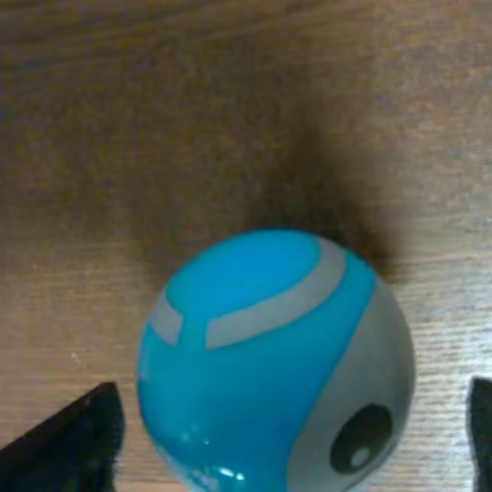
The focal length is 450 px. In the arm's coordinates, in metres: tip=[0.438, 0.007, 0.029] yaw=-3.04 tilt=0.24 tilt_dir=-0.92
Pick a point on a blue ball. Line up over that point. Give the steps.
Blue ball: pixel (276, 369)
Spot straight below the gripper: (282, 407)
Error right in the picture: about 0.001 m
Error up in the picture: about 0.019 m
Picture right, in the arm's axes = (cos(yaw), sin(yaw)) = (cos(-3.04), sin(-3.04)) = (-0.995, -0.101)
Picture up, in the arm's axes = (-sin(yaw), cos(yaw)) = (0.101, -0.995)
Move = error right * picture right + error up * picture up = 0.001 * (-0.995, -0.101) + 0.019 * (0.101, -0.995) = (0.001, -0.019) m
Target = tip + move = (0.438, 0.007) + (0.001, -0.019) = (0.439, -0.012) m
Length of the move = sqrt(0.001^2 + (-0.019)^2) = 0.019 m
Lined up to begin with (within 0.02 m)? 0.019 < 0.02, so yes
